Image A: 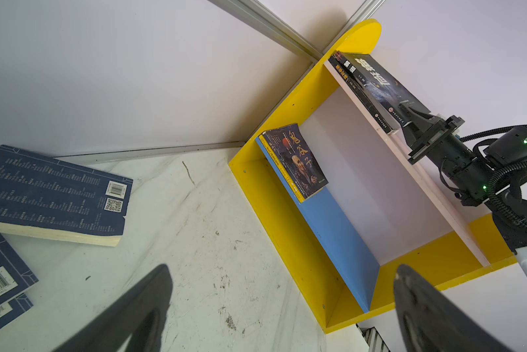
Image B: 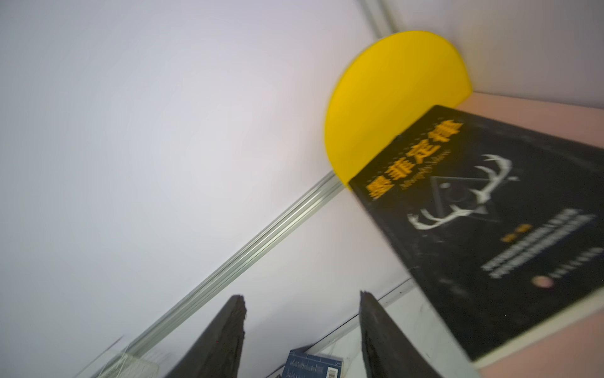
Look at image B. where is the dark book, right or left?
Right

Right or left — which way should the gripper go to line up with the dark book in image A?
Left

